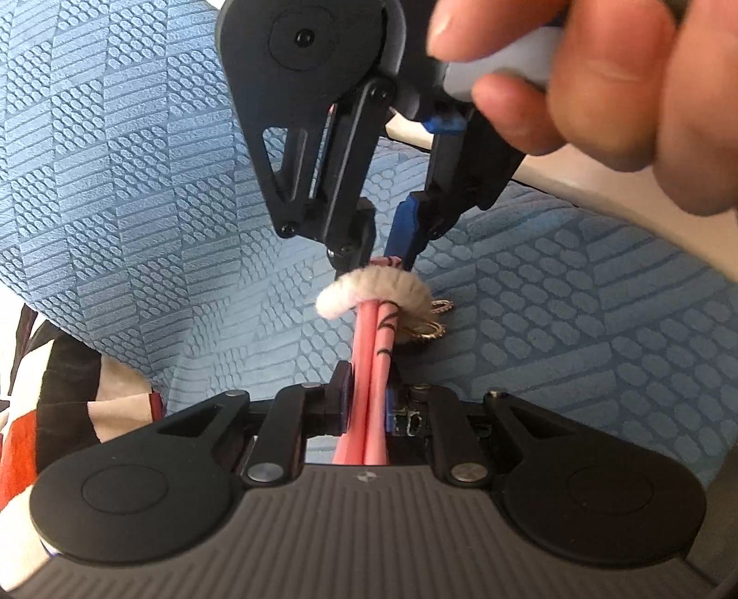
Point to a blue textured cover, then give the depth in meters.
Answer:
(139, 184), 0.283 meters

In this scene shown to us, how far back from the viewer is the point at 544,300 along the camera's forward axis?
15.9 centimetres

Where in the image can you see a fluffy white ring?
[373,290]

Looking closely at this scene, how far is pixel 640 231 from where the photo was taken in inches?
5.57

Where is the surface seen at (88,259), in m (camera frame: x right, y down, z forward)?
(-0.290, -0.048, 0.287)

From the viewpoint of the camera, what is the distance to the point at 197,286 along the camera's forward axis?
1.176 feet

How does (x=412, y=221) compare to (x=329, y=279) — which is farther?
(x=329, y=279)

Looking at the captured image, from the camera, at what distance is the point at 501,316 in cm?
17.0

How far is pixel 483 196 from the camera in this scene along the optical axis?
0.150 meters

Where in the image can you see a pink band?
(376, 358)

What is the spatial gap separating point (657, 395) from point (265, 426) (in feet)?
0.471

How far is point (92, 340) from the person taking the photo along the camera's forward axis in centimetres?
32.0

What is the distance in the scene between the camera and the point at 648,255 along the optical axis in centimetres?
13.2

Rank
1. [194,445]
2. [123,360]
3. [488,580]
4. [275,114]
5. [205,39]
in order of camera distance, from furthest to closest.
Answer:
[123,360], [205,39], [275,114], [194,445], [488,580]

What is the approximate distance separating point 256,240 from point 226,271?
0.047m

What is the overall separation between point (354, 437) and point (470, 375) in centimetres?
7.5

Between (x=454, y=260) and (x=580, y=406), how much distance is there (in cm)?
11.1

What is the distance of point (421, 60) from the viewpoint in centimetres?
8.0

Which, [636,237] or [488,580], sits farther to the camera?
[636,237]

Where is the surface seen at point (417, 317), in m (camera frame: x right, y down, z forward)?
(0.023, 0.005, 0.156)
